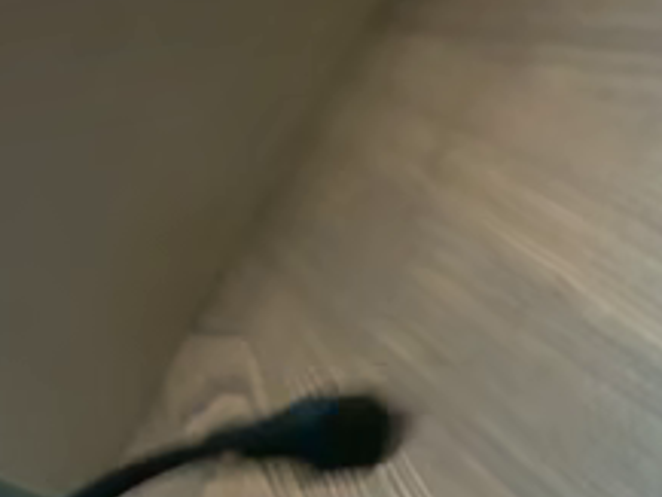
Prompt: Which lies at the greater depth: point <590, 464> or point <294, 336>?
Response: Point <294, 336>.

Prompt: How much farther from the viewer is point <215, 50> than point <492, 150>?
Response: 27.3 centimeters.

Prompt: Point <471, 306> and point <590, 464>: distance?
Response: 15.4 centimeters.

Prompt: Is point <309, 455> further away from the camera than point <471, 306>? Yes or no?
Response: Yes.

Prompt: How far off is point <379, 388> from whoever took this picture?
Response: 58.7 centimeters.

